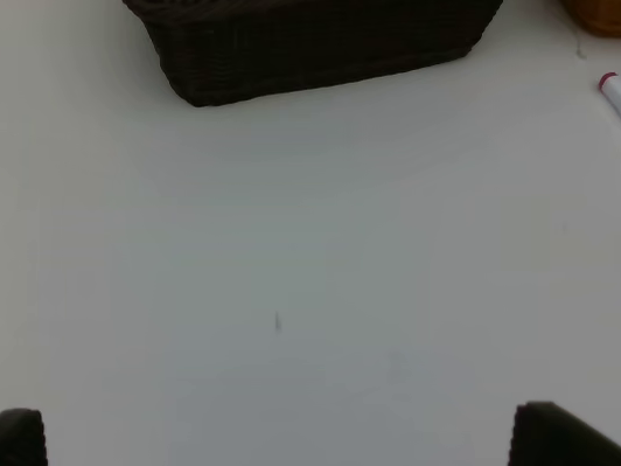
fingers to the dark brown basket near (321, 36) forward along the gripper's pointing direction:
393 mm
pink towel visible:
no
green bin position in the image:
not in view
